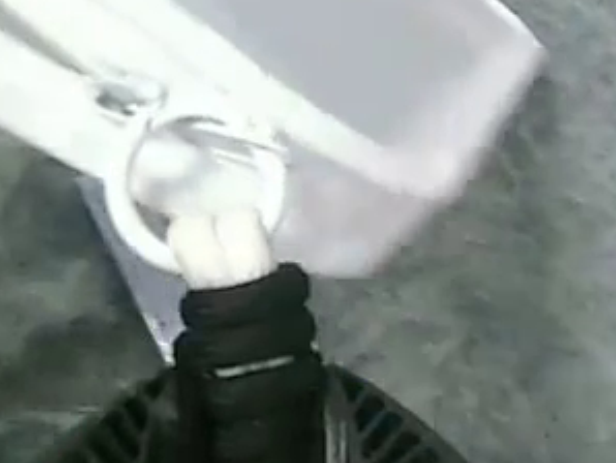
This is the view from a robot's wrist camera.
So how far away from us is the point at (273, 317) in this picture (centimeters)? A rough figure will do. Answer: Its depth is about 13 centimetres.
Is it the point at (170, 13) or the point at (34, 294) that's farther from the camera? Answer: That would be the point at (34, 294).
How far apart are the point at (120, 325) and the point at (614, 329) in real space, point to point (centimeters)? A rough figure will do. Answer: Just about 15 centimetres.
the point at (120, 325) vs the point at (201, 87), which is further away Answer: The point at (120, 325), it's more distant.
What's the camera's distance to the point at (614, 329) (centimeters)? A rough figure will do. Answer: The point at (614, 329) sits about 29 centimetres away.
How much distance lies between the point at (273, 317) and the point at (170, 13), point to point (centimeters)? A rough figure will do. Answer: My estimate is 5 centimetres.
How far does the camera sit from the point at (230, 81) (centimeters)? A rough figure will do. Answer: Its depth is about 15 centimetres.
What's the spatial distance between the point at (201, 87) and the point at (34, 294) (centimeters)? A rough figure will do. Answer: approx 13 centimetres
